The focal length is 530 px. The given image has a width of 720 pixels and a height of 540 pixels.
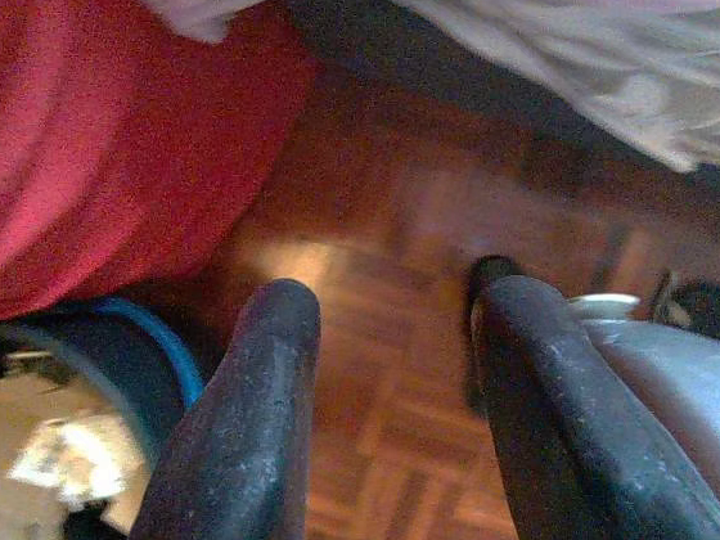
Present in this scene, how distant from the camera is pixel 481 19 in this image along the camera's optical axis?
0.982ft

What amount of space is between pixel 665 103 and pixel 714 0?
156 mm

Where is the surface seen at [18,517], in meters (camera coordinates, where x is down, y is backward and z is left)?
(0.241, -0.497, 0.333)

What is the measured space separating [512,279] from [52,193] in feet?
0.873

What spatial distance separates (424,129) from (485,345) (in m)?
0.537

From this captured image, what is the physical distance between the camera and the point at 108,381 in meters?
0.362

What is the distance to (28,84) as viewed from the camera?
0.741ft

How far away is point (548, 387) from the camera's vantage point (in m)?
0.067

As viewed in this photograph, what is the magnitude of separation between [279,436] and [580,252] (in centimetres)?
60.9

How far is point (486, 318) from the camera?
97 millimetres

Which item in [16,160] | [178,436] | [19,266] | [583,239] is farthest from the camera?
[583,239]

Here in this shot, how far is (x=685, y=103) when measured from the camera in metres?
0.328

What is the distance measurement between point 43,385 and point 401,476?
0.425 meters

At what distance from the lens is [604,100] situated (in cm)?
35.0

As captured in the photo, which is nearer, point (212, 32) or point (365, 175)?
point (212, 32)

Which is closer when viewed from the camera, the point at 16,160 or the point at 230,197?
the point at 16,160

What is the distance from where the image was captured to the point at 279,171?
2.031 feet

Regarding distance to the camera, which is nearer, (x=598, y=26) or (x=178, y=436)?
(x=178, y=436)

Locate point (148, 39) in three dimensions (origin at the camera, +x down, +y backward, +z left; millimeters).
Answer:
(-130, -295, 119)

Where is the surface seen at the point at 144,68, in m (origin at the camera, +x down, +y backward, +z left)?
(-0.116, -0.303, 0.125)

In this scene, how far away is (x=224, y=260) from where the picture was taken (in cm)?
64.1

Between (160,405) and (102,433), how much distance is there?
8.1 centimetres

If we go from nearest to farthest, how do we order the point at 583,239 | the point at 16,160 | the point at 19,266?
the point at 16,160
the point at 19,266
the point at 583,239
